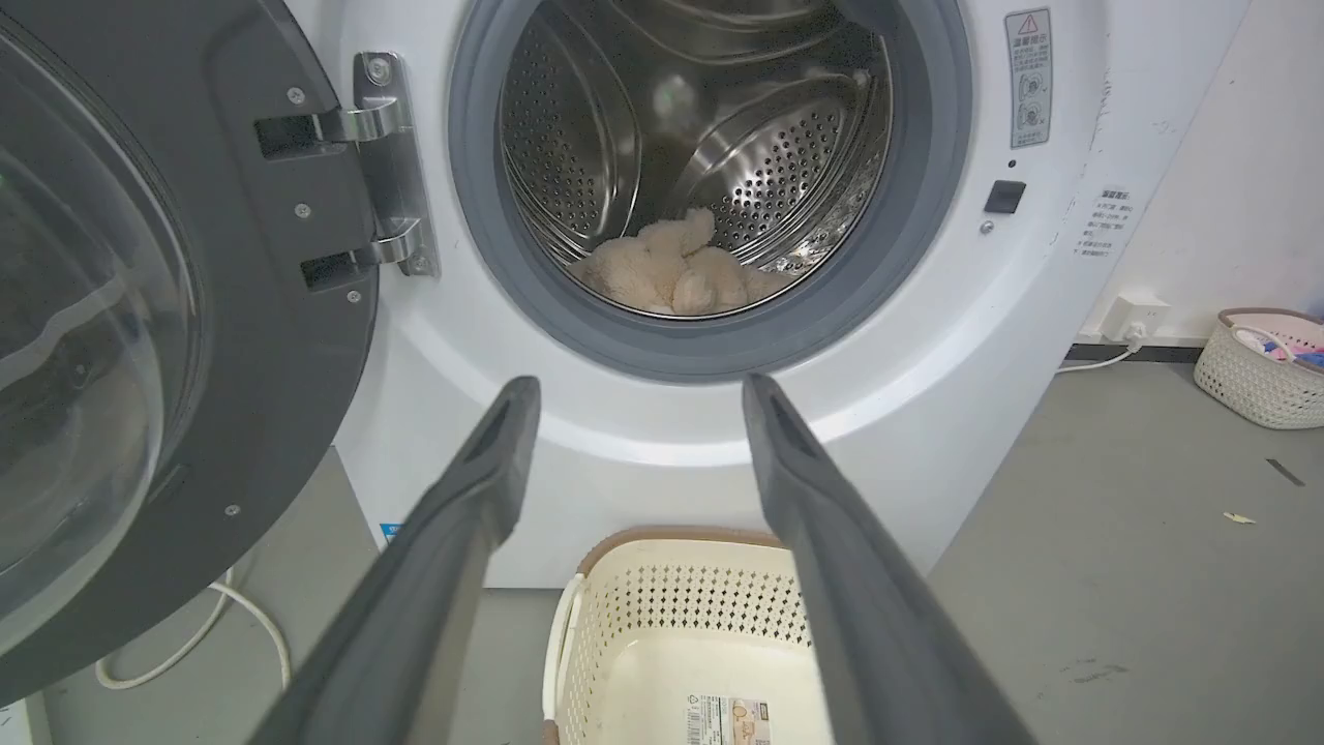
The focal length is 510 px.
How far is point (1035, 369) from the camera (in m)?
0.400
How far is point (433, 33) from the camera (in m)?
0.287
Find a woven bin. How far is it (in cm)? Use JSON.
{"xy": [683, 665], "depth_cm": 52.7}
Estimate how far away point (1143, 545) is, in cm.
67.9
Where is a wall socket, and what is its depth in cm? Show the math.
Pixel: (1138, 308)
Edges: (1122, 342), (1146, 293)
Apparent size = √((1146 - 1122)² + (342 - 293)²) = 55 px
Physical size ≈ 10.9 cm
Distance = focal length · physical size / apparent size = 510 · 10.9 / 55 = 101.1 cm
